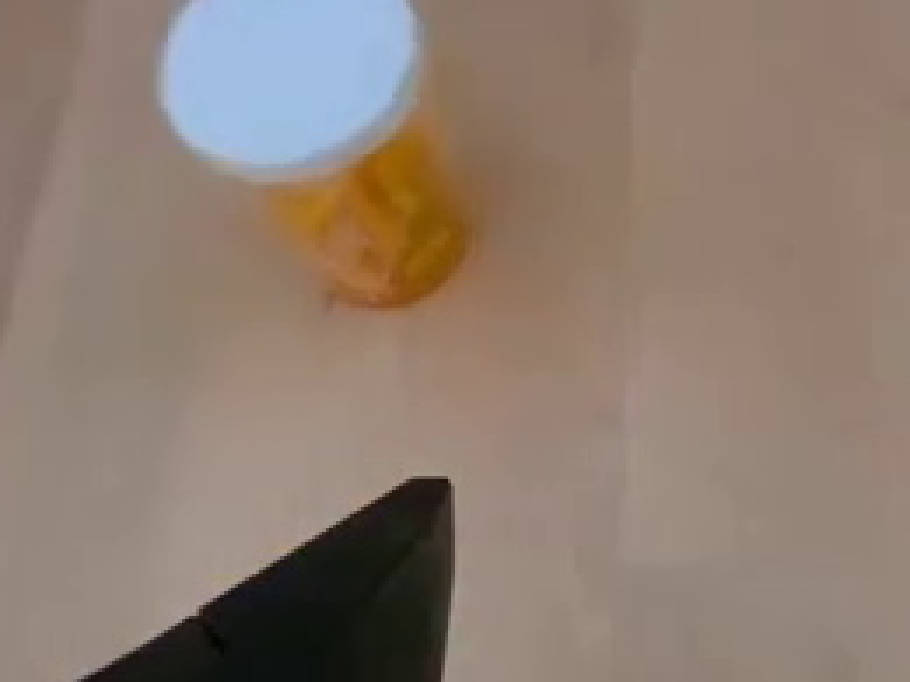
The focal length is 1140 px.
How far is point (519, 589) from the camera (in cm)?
22.0
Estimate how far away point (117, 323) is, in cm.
25.1
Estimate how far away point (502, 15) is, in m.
0.274
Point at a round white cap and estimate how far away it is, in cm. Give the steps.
Position in the image: (288, 61)
Edges: (162, 64), (418, 64)
Apparent span = 418 - 162 = 256 px
Actual span ≈ 4.5 cm
Depth = focal length × actual span / apparent span = 1140 × 4.5 / 256 = 20.0 cm
